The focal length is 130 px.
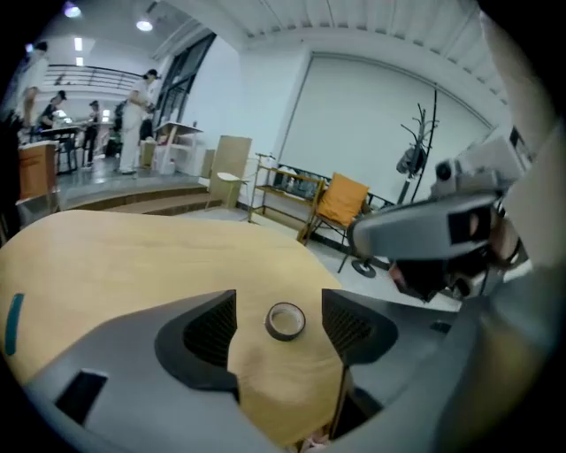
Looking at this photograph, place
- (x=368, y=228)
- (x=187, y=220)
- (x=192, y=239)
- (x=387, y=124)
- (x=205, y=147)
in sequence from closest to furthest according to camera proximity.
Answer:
(x=368, y=228), (x=192, y=239), (x=187, y=220), (x=387, y=124), (x=205, y=147)

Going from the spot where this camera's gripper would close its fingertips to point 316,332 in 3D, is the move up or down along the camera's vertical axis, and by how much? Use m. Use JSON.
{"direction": "down", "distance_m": 0.114}

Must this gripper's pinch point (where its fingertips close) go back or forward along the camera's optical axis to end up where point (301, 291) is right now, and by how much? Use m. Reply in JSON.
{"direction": "forward", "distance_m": 0.142}

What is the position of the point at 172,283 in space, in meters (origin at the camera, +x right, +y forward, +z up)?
(-0.185, 0.179, -0.097)

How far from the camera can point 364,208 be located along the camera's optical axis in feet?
3.73

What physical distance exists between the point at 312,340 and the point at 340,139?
71.08 inches

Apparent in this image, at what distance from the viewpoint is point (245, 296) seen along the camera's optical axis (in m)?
0.21

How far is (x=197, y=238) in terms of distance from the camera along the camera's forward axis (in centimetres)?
31.1

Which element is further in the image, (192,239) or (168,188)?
(168,188)

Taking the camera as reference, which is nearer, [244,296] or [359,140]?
[244,296]

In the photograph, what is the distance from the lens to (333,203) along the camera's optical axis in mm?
1149

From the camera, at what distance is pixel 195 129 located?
4.980ft

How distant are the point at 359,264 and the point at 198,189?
224.5 cm

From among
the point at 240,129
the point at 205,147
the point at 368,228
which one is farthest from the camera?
the point at 205,147

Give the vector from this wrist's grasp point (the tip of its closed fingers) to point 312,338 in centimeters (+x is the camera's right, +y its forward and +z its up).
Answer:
(3.9, 5.6, -11.7)

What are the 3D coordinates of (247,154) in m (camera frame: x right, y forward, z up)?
(-0.457, 1.640, 0.967)

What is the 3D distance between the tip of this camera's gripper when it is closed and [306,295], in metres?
0.17

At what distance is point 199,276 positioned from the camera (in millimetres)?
215

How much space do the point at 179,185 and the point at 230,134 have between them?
3.361ft

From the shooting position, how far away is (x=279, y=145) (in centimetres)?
156.4

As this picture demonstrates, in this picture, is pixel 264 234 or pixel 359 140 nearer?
pixel 264 234

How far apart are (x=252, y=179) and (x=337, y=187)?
3.564ft

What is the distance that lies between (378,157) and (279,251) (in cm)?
163.7

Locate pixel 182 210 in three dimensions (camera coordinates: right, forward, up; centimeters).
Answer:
(-108.1, 127.2, 18.0)

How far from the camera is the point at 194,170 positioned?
187.3 cm

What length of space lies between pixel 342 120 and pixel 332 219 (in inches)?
48.62

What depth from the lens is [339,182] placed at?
3.919 feet
